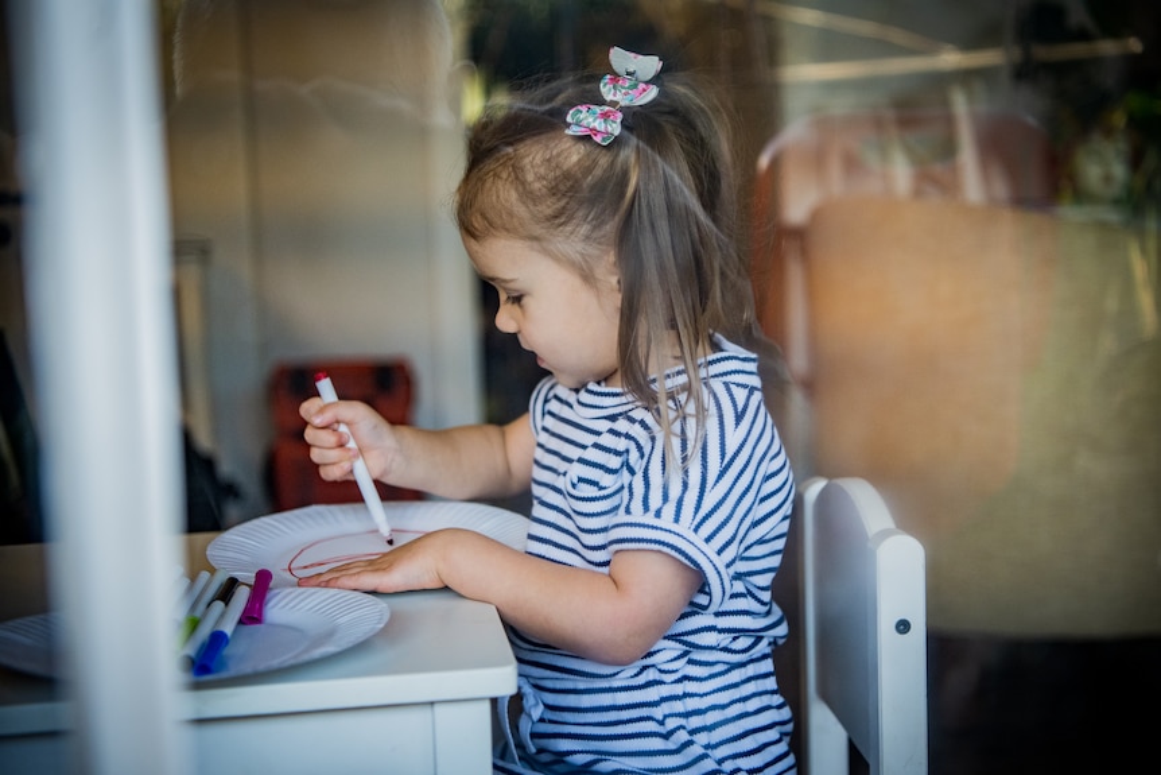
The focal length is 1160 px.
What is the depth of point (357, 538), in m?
0.847
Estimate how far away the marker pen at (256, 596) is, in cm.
64.8
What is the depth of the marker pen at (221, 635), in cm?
57.2
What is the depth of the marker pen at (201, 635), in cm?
57.3
